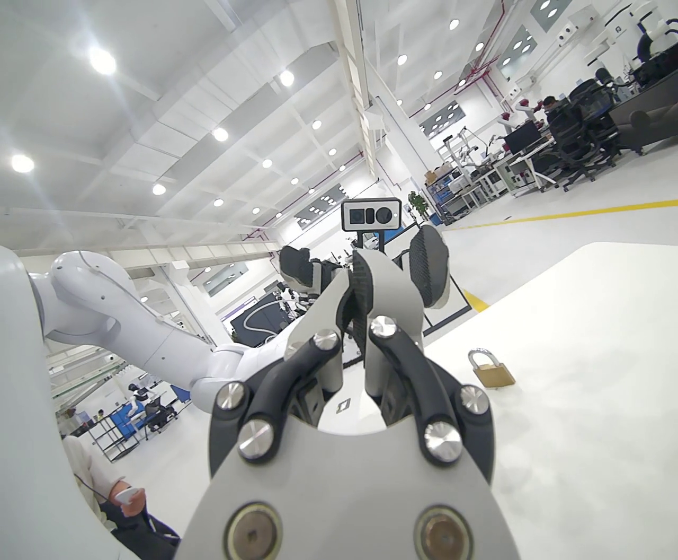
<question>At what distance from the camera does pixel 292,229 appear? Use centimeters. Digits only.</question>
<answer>712.3</answer>
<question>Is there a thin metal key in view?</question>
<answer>No</answer>
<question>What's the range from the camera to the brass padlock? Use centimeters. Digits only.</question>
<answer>33.7</answer>
